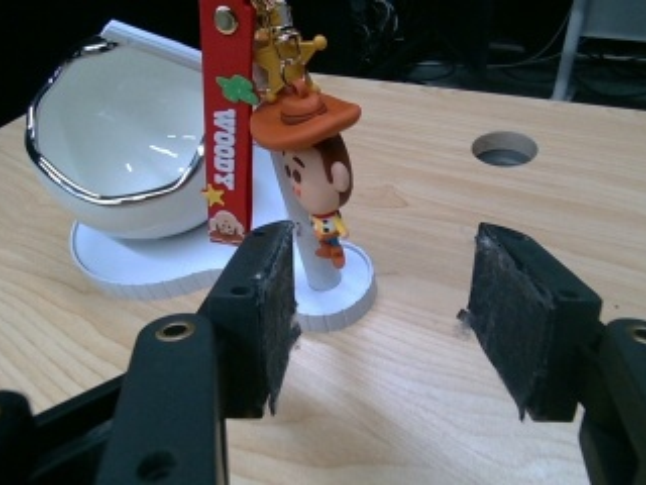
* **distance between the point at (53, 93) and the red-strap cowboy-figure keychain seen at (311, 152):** 219 mm.
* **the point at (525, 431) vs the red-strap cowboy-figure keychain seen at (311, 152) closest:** The red-strap cowboy-figure keychain seen at (311, 152).
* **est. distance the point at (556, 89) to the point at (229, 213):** 1588 mm.
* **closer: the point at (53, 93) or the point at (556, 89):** The point at (53, 93).
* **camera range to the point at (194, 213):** 277 mm.
